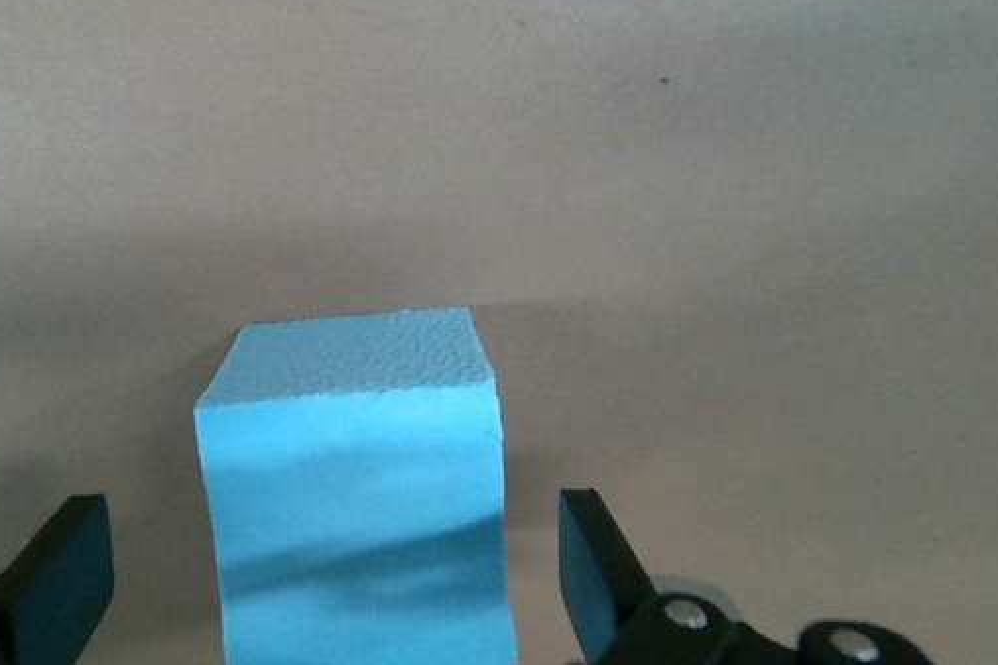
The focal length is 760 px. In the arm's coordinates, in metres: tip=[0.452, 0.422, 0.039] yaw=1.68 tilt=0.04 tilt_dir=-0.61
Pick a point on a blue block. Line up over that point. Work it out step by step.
Blue block: at (357, 510)
Where the gripper would land: (336, 506)
Gap right in the picture: about 0.006 m
Gap up in the picture: about 0.013 m
Picture right, in the arm's axes = (cos(yaw), sin(yaw)) = (cos(1.68), sin(1.68)) = (-0.109, 0.994)
Picture up, in the arm's axes = (-sin(yaw), cos(yaw)) = (-0.994, -0.109)
Move = gap right * picture right + gap up * picture up = 0.006 * (-0.109, 0.994) + 0.013 * (-0.994, -0.109) = (-0.014, 0.005) m
Target = tip + move = (0.452, 0.422) + (-0.014, 0.005) = (0.438, 0.427) m
Distance to move = sqrt((-0.014)^2 + 0.005^2) = 0.015 m
Lined up already (within 0.02 m)? 0.015 < 0.02, so yes
